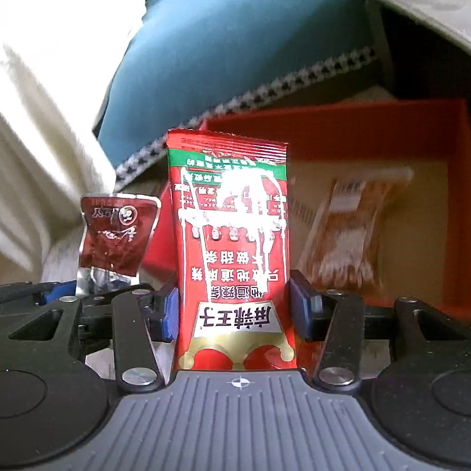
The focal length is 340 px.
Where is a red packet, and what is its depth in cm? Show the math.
Position in the image: (232, 247)
Edges: (177, 253), (288, 248)
Size in pixels = sqrt((288 - 177)^2 + (253 - 248)^2) = 111 px
Physical size: about 4.1 cm
Depth = focal length * physical size / size in pixels = 340 * 4.1 / 111 = 12.6 cm
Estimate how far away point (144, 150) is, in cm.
37.8
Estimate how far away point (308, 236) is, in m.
0.297
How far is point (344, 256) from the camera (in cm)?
24.4
